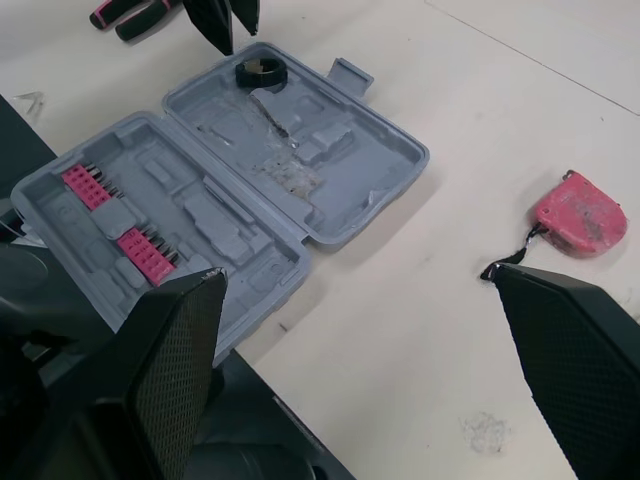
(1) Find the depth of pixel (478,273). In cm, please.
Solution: 27 cm.
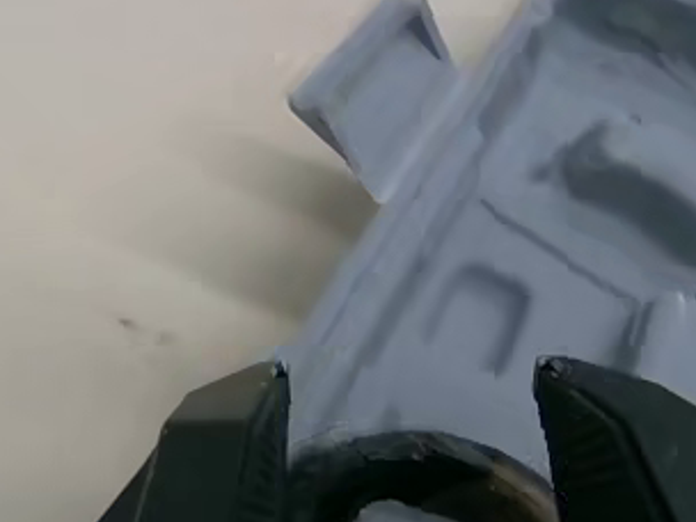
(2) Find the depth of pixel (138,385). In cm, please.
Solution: 14 cm.
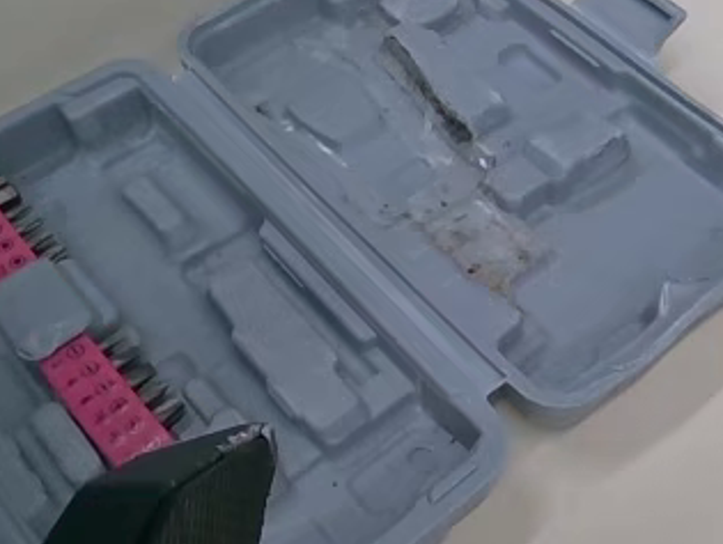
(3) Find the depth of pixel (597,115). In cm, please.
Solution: 31 cm.
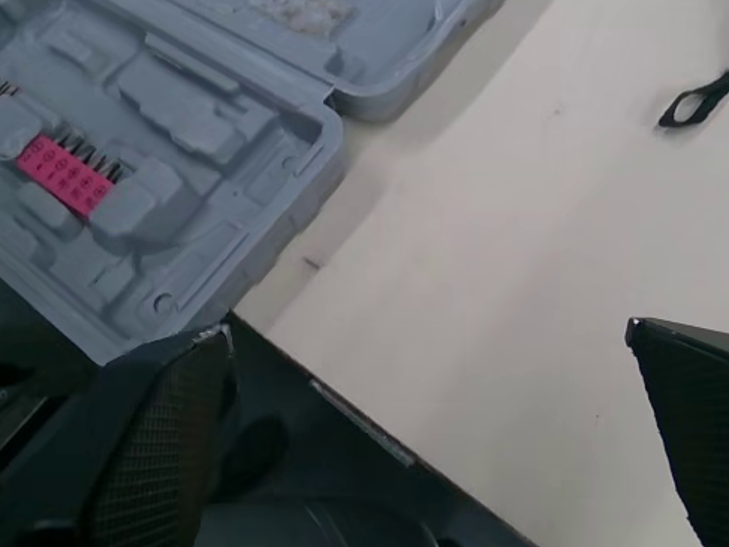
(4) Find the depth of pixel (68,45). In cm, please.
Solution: 28 cm.
